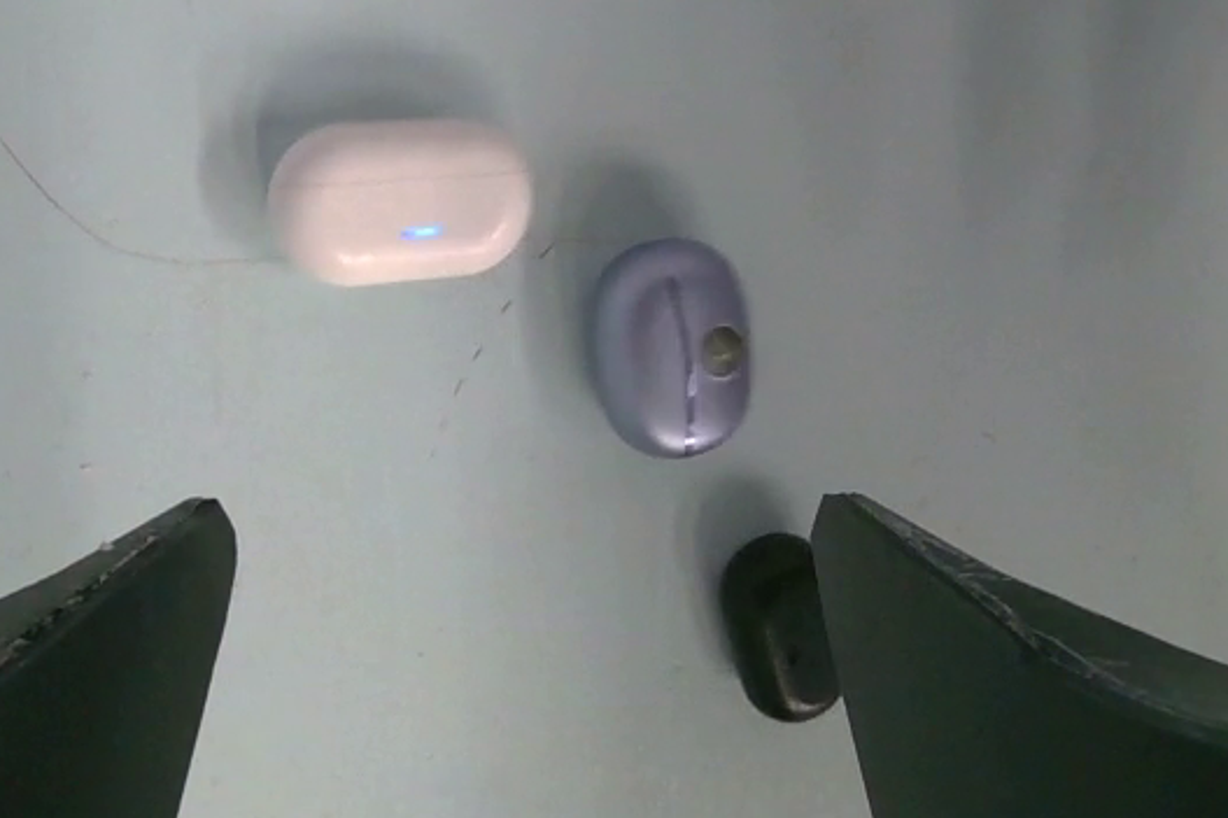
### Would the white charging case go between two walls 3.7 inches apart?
yes

